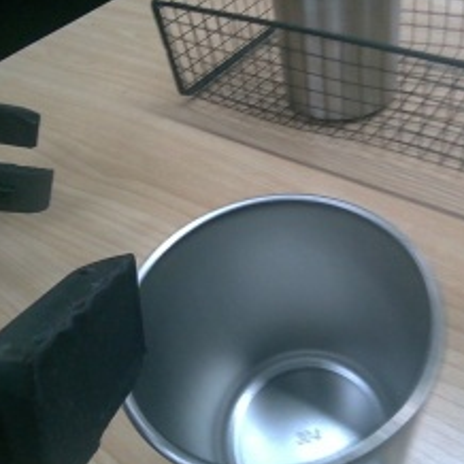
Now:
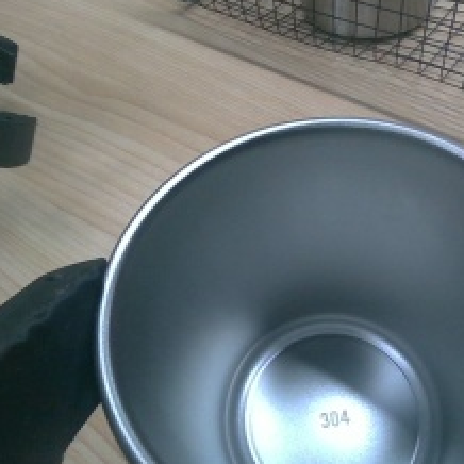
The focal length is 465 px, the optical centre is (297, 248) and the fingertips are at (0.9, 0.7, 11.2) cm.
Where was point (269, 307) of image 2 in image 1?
[253, 345]
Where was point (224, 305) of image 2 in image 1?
[217, 343]
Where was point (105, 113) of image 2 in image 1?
[120, 191]
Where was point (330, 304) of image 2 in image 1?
[304, 342]
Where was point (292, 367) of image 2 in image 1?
[274, 396]
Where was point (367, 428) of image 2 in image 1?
[335, 443]
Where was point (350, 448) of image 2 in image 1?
[320, 459]
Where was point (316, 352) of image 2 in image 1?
[294, 383]
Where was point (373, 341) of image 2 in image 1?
[340, 371]
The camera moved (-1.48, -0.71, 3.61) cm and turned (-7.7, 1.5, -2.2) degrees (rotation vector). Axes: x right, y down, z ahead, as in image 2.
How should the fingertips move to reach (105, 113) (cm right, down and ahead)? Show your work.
In image 1: (120, 191)
Lens distortion: small
Without the rotation = (120, 191) rotated by (7.7, -1.5, 2.2) degrees = (104, 118)
Parallax in y = 118 - 113 = 5 px, too small to triangulate
Estimated depth ~ 26.9 cm
Right of the camera = (x - centre x) * depth / focal length = (105 - 297) * 26.9 / 465 = -11.1 cm
Down from the camera = (y - centre y) * depth / focal length = (113 - 248) * 26.9 / 465 = -7.8 cm
From the fingertips = (right, down, depth) - fingertips = (-11.1, -7.8, 26.9) - (0.9, 0.7, 11.2) = (-12.0, -8.5, 15.7) cm
Between the fingers? no
